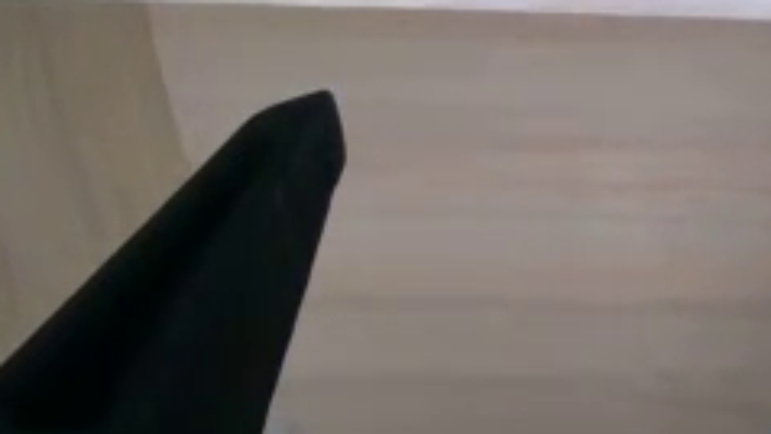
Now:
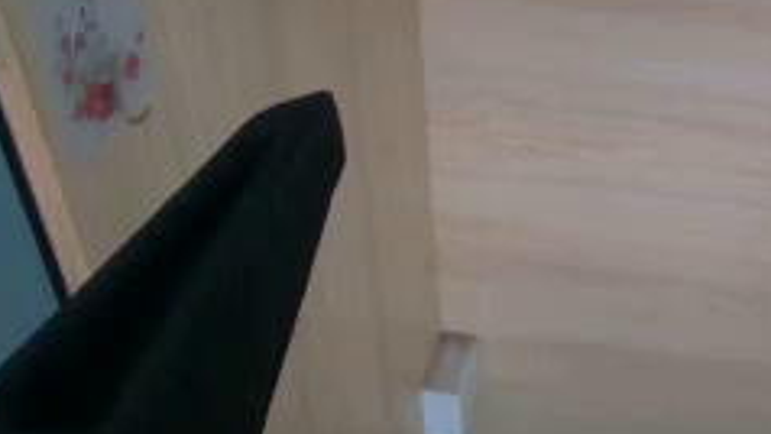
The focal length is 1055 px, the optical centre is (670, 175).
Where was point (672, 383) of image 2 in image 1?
[488, 406]
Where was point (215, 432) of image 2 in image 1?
on the gripper
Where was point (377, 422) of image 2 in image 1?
out of view
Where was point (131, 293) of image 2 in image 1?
on the gripper
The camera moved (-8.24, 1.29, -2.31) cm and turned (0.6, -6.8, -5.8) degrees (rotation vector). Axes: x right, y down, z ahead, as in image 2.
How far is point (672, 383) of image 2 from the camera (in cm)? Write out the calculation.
Match in image 1: (488, 406)
Lens distortion: small
With the camera's turn undone = (488, 406) rotated by (-0.6, 6.8, 5.8) degrees = (592, 401)
Parallax in x = 592 - 672 = -80 px
Pixels from centre = 592 - 670 = -78 px
Depth = (focal length × move right - pixels from centre × move ahead) / parallax = (1055 × (-8.24) - (-78) × (-2.31)) / (-80) = (-8693.2 - 180.18) / (-80) = -8873.38 / (-80) = 110.9 cm
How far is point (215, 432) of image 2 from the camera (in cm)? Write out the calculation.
Match in image 1: it moves with the camera, so can't triangulate
Depth by eye ≈ 9.7 cm
